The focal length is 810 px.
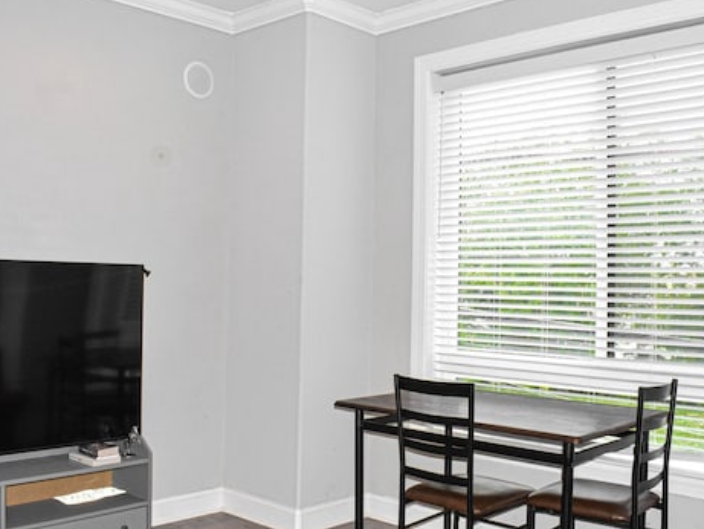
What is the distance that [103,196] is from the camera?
14.1ft

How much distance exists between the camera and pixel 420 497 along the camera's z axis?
133 inches

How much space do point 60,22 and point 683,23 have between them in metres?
3.02

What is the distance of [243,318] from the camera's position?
4736mm

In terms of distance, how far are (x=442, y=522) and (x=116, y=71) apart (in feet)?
9.86

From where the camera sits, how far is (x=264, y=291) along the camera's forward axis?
4.61m

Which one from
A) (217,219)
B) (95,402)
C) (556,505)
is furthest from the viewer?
(217,219)

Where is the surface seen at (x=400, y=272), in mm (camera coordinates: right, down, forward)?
(283, 48, 4665)

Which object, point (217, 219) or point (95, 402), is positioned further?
point (217, 219)

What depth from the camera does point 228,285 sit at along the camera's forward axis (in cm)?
484

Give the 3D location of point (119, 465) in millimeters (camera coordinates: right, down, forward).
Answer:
(-1117, 967, 3896)

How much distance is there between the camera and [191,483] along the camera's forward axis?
15.2ft

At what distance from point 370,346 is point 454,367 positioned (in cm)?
58

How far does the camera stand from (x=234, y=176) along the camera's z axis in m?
4.86

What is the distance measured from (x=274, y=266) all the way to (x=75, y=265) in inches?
43.4

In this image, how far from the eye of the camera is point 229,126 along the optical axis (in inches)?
192

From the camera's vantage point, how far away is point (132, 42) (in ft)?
14.5

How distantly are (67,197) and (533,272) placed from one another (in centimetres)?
241

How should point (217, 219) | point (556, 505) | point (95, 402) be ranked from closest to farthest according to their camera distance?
point (556, 505) → point (95, 402) → point (217, 219)

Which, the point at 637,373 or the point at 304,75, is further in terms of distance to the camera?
the point at 304,75

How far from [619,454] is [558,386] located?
434 mm

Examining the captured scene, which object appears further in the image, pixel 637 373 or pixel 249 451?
pixel 249 451

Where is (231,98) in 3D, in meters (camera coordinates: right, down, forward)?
(-0.73, -1.00, 4.90)
